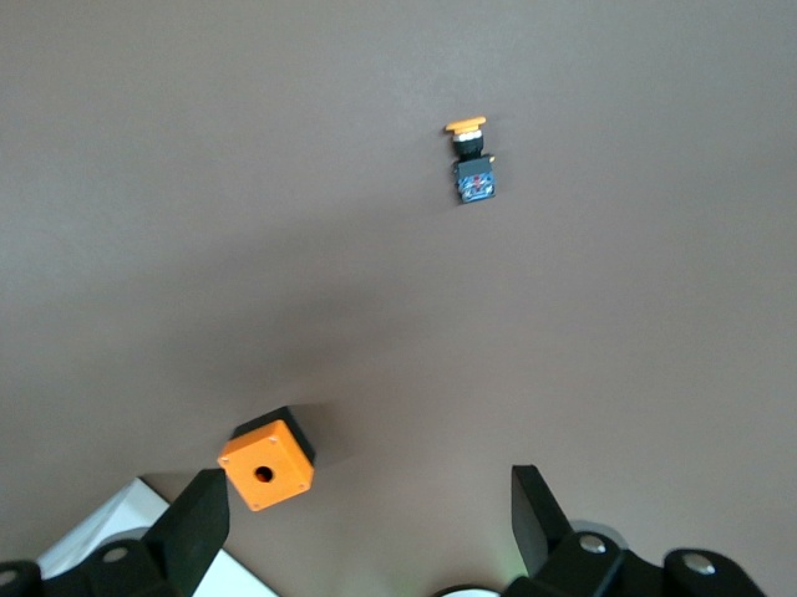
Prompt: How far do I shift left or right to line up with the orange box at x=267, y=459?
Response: 13.0 cm to the left.

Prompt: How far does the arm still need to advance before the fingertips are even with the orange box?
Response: Approx. 33.7 cm.

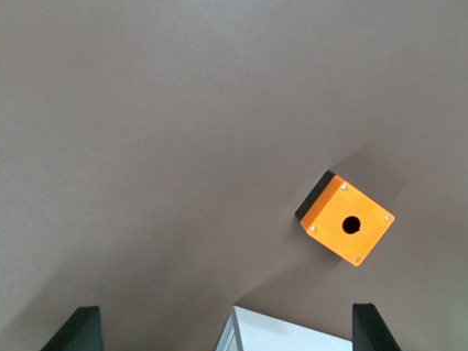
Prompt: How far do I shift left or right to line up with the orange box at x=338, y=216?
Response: 10.6 cm to the right.

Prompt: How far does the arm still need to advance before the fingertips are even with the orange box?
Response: Approx. 30.4 cm.

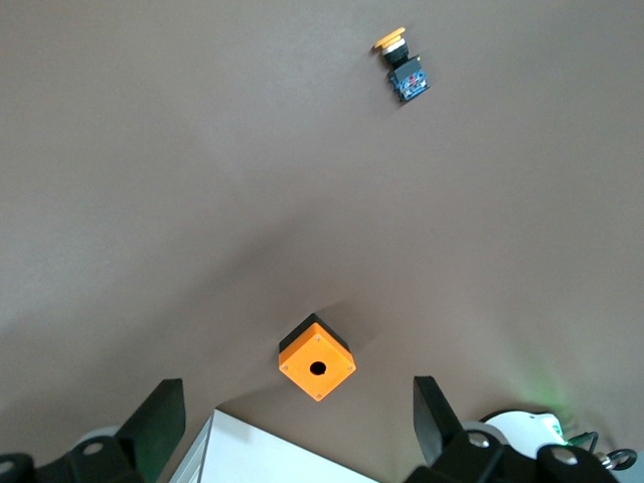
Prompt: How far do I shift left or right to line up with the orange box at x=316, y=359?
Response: 0.4 cm to the right.

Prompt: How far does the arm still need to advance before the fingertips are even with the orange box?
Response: Approx. 33.1 cm.

